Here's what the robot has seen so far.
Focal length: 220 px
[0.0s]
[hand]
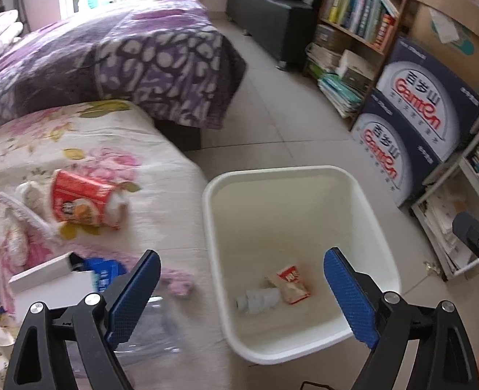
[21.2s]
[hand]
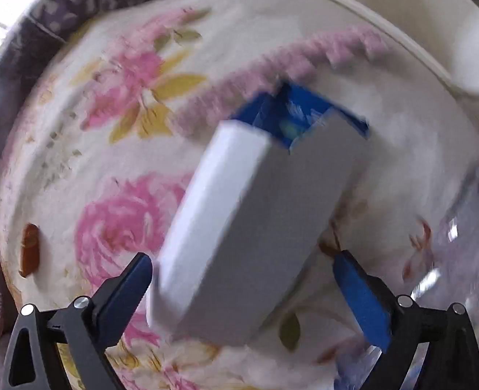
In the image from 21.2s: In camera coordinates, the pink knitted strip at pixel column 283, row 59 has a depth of 0.11 m.
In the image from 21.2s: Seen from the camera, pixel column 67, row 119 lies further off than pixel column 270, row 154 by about 0.09 m.
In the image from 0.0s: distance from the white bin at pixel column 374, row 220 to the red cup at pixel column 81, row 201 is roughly 0.36 m
